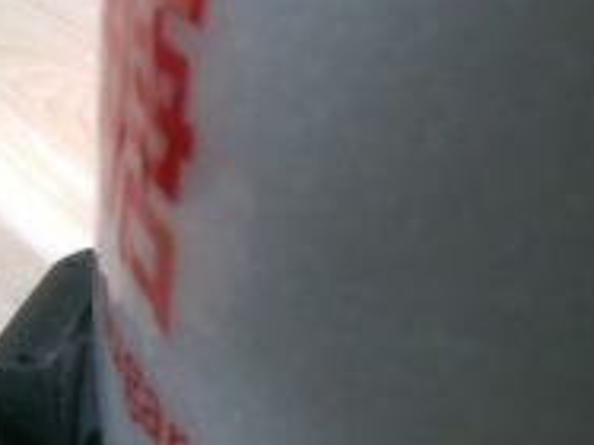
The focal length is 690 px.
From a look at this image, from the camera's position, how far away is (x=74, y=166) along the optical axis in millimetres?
238

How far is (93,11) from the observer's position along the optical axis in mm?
341

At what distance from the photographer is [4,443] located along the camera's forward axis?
2.82 inches

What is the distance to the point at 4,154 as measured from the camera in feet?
0.786

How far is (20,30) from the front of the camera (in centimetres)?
31.6

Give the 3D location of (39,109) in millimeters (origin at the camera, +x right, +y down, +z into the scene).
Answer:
(-101, -44, 264)

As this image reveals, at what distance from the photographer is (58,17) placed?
33.0 centimetres

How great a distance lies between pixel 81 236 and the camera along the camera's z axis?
210mm

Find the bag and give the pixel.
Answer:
(528, 182)

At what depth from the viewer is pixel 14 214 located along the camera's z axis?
0.215m

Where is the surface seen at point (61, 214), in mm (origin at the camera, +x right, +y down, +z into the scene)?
(-76, -3, 218)
